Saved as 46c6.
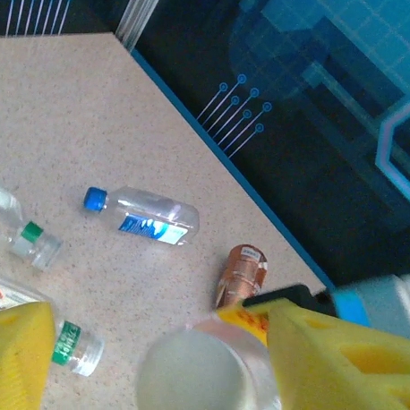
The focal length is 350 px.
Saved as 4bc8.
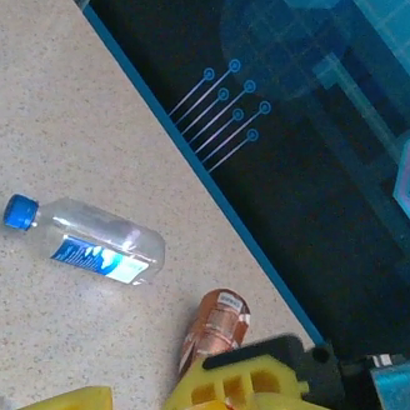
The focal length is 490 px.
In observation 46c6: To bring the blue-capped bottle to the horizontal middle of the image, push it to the right.
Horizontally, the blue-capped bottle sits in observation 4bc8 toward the left.
